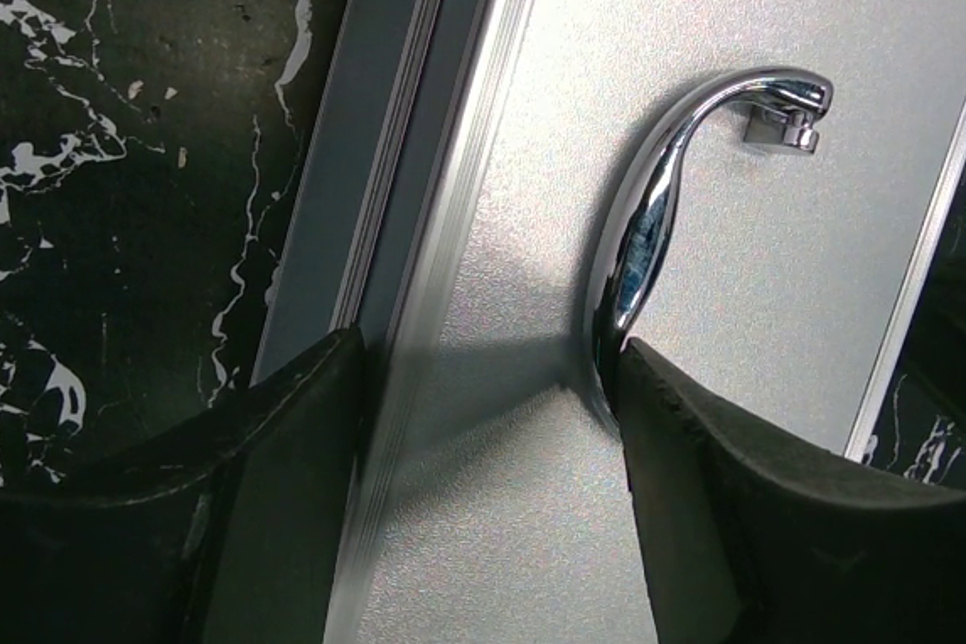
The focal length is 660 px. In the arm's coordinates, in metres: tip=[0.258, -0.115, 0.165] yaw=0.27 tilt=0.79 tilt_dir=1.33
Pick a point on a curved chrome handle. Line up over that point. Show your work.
Curved chrome handle: at (791, 98)
Where the gripper would land: (488, 348)
Gap right in the picture ≈ 0.063 m
Gap up in the picture ≈ 0.055 m
Picture right, in the arm's axes = (cos(yaw), sin(yaw)) = (cos(0.27), sin(0.27)) = (0.964, 0.267)
Picture up, in the arm's axes = (-sin(yaw), cos(yaw)) = (-0.267, 0.964)
Move = gap right × picture right + gap up × picture up = 0.063 × (0.964, 0.267) + 0.055 × (-0.267, 0.964) = (0.046, 0.070) m
New position = tip + move = (0.258, -0.115) + (0.046, 0.070) = (0.304, -0.045) m
Length of the move = √(0.046² + 0.070²) = 0.084 m
Lined up already (within 0.02 m)? 0.084 ≥ 0.02, so no
